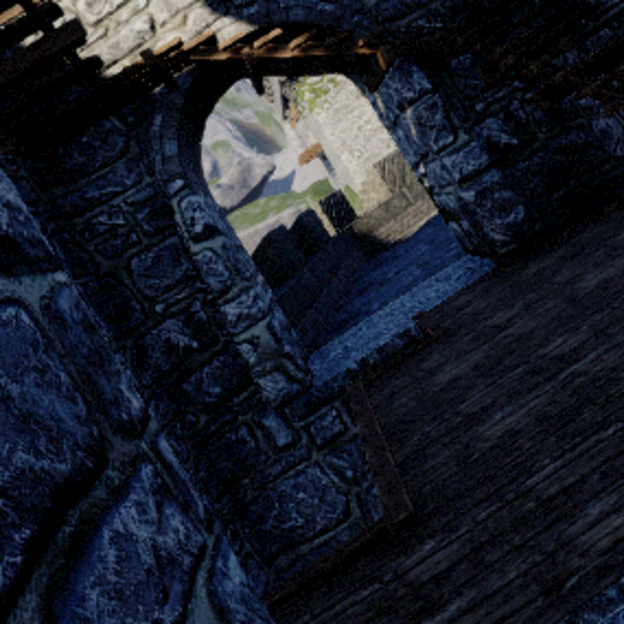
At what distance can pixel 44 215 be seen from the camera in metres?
8.13

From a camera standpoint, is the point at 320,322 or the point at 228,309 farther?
the point at 320,322

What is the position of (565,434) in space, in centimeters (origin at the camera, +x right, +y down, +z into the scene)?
(140, 63, 412)

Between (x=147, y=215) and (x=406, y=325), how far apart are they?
347 cm

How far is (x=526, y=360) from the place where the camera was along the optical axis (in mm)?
5436

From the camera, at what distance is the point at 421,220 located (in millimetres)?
19695

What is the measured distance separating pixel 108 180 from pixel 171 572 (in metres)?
6.94

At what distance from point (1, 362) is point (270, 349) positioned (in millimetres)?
6595

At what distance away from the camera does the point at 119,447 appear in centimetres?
236

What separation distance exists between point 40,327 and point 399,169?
61.0 ft

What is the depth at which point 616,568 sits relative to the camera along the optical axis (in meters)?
2.98

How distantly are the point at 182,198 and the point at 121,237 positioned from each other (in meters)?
0.92

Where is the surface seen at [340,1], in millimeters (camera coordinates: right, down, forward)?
(356, -3909, 8197)

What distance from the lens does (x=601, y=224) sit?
25.0 ft

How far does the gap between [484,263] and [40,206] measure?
5.67m

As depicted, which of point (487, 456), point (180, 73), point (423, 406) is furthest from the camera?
point (180, 73)

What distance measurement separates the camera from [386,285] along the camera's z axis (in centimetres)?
1292

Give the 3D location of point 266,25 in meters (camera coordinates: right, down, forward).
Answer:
(-0.58, -3.56, 8.14)

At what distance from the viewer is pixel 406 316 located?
9.37 m

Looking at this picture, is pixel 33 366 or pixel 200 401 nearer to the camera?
pixel 33 366

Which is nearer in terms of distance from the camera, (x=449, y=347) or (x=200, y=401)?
(x=449, y=347)

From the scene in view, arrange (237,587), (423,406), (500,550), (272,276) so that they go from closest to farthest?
(237,587) < (500,550) < (423,406) < (272,276)

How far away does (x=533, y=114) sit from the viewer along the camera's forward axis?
842cm
